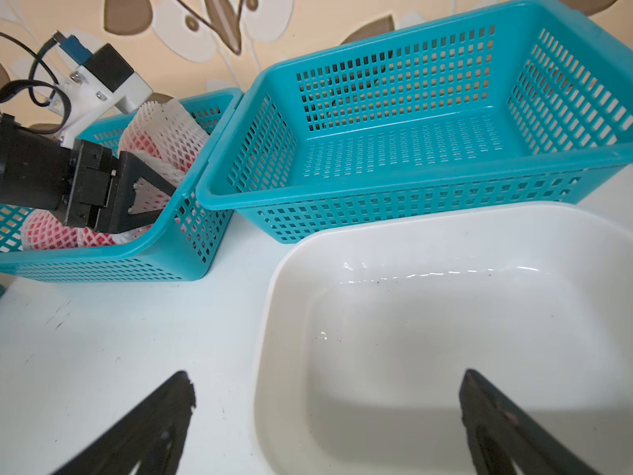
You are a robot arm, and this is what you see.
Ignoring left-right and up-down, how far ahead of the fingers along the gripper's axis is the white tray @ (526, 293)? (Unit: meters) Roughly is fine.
Roughly 0.11 m.
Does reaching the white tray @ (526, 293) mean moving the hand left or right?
Right.
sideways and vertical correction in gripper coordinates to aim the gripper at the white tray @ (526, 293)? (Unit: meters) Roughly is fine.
0.16 m to the right, 0.05 m down.
